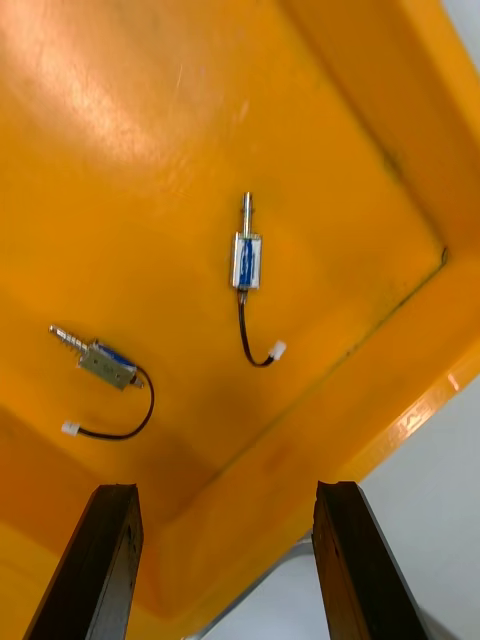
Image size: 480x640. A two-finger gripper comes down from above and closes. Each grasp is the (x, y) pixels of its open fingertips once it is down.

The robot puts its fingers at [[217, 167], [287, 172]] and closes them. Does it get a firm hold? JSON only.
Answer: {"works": false, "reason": "misses"}

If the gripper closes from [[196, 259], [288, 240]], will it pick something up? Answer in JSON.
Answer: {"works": true}

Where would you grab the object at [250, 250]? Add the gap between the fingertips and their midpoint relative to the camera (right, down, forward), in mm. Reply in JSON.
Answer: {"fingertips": [[213, 240], [275, 241]], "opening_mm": 37, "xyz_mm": [8, -40, 230]}

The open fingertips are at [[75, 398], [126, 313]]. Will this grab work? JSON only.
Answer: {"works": true}

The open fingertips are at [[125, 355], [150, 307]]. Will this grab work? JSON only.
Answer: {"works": false, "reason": "finger_hits_object"}

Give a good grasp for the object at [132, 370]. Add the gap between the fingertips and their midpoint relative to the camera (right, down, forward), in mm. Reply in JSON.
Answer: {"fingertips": [[79, 379], [115, 329]], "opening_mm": 37, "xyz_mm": [-77, 26, 228]}

